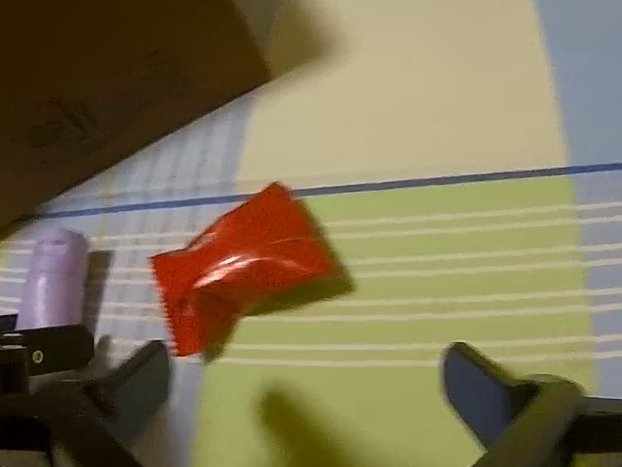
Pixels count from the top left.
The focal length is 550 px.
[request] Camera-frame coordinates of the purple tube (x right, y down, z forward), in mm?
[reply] -112, 28, 221
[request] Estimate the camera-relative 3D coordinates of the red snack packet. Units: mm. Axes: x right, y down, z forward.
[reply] -17, 10, 201
